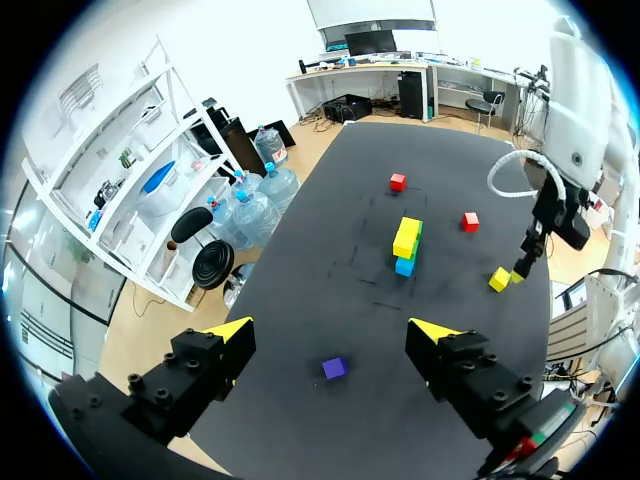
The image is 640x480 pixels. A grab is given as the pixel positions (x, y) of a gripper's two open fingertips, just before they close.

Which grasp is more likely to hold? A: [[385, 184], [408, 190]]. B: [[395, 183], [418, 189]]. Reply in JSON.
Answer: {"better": "A", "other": "finger_hits_object"}

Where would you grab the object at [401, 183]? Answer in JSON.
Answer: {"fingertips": [[388, 182], [408, 187]]}

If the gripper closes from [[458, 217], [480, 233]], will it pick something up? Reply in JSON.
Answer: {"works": true}

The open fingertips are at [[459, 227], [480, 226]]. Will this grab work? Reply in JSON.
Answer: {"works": true}

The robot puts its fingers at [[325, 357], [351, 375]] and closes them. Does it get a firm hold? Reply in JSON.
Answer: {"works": true}

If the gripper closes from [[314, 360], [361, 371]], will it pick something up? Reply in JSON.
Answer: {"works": true}

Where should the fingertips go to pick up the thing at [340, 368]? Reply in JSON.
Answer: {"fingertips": [[322, 372], [352, 363]]}

